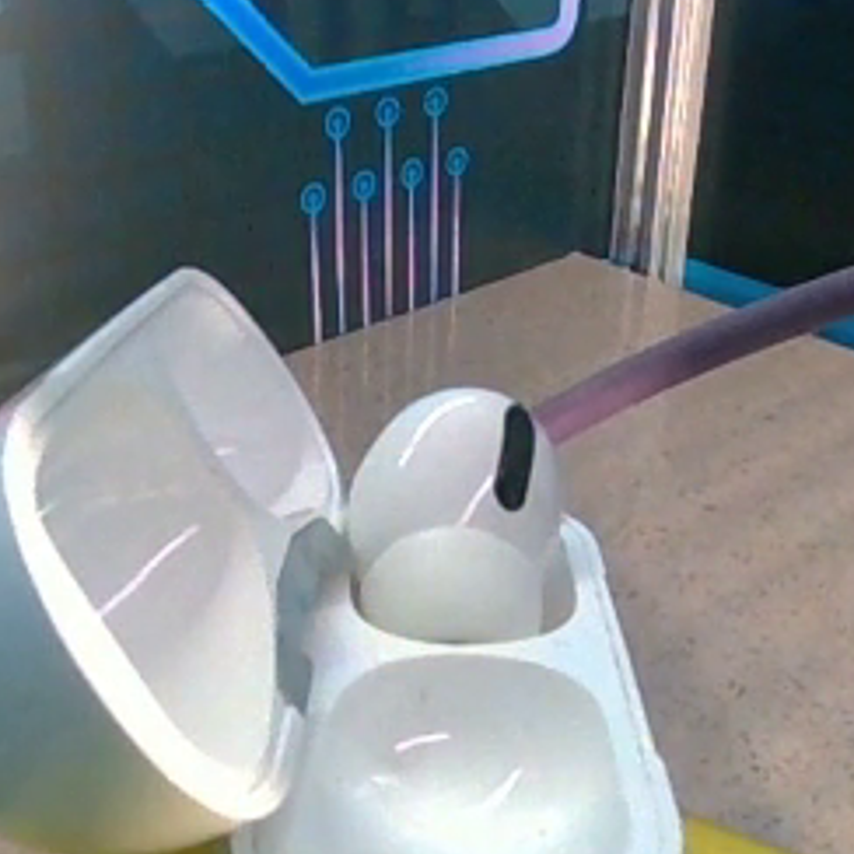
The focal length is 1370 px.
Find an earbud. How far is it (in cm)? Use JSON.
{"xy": [453, 495], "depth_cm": 8.8}
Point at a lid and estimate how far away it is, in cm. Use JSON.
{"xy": [71, 617], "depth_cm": 5.2}
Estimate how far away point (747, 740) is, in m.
0.484
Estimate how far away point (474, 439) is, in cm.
9.1
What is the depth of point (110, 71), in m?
0.636
